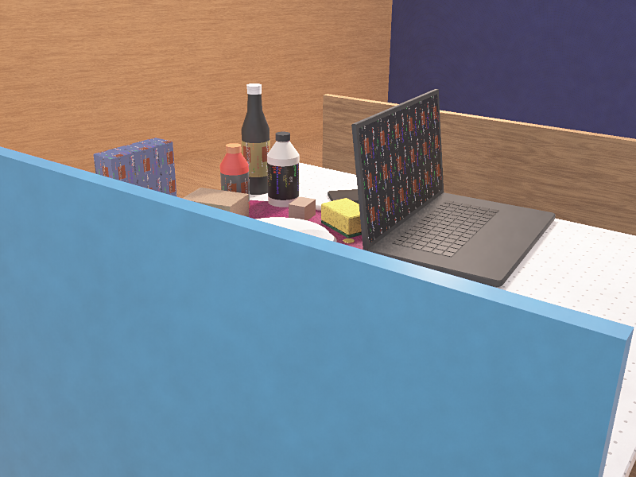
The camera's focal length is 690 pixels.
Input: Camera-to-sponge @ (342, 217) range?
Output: 1.28 m.
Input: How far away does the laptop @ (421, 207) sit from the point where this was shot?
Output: 1.39 m.
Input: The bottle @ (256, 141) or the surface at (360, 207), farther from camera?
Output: The bottle @ (256, 141).
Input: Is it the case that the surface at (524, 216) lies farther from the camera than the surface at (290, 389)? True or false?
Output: True.
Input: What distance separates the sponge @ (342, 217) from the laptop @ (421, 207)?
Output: 0.20 m.
